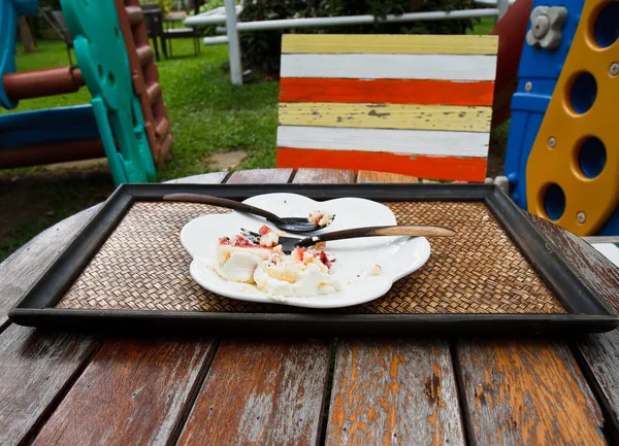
[request] depth of the point at (240, 219)
Answer in a sentence.
[reply] That's 68.8 centimetres.
[request] Please determine whether the point at (296, 216) is closer to the camera than the point at (429, 332). Return a boolean.
[reply] false
[request] Give me the direct distance from the white flower-shaped plate at (344, 251) to the point at (296, 216). Tell me briefly.
[reply] Around 7.9 centimetres.
[request] From where this photo was taken, how far away is the white flower-shaped plate at (344, 251)? Tell me briefly.
[reply] Approximately 64.3 centimetres.
[request] Estimate depth: the point at (563, 324). Answer in a sentence.
[reply] It's about 56.3 centimetres away.
